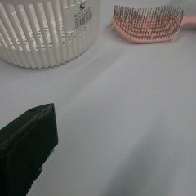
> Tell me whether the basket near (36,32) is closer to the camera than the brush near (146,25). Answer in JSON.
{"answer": true}
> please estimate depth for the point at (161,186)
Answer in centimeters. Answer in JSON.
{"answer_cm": 15}
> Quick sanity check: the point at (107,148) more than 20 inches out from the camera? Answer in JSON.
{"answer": false}
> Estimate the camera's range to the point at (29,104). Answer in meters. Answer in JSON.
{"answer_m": 0.21}
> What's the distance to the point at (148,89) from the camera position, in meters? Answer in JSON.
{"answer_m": 0.22}
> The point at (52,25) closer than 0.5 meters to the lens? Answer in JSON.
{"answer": true}
